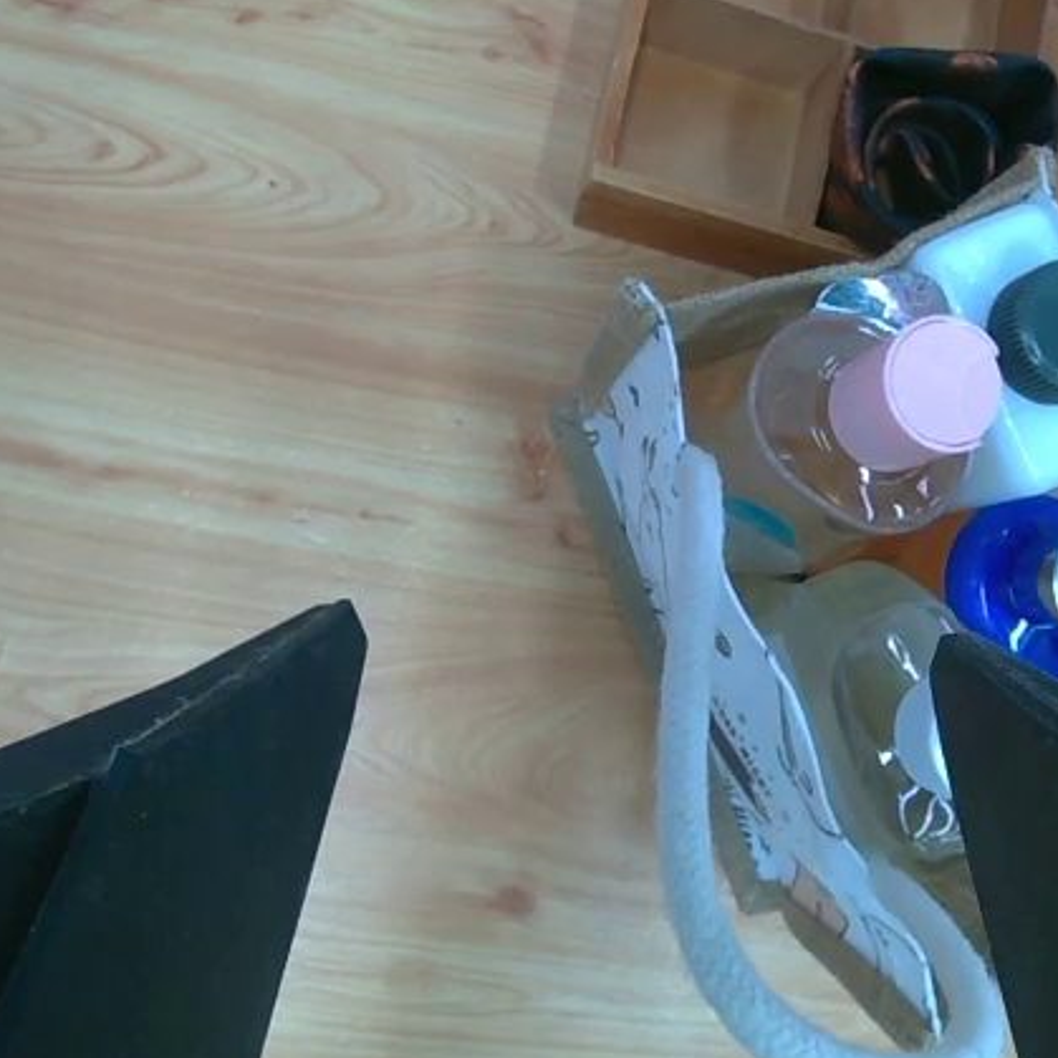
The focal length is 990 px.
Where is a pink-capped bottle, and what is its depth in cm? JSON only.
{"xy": [930, 387], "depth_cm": 21.0}
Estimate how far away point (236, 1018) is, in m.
0.108
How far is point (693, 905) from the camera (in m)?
0.178
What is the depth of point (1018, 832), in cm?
11.4
